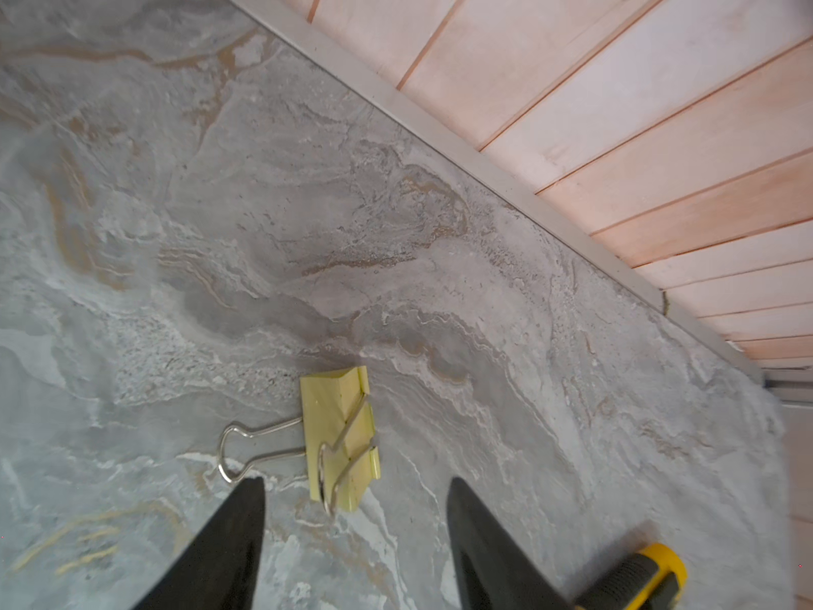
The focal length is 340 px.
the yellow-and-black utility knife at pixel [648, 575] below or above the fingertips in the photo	below
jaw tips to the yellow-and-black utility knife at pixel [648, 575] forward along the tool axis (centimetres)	6.3
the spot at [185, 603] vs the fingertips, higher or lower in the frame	lower
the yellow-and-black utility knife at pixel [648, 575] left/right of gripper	right
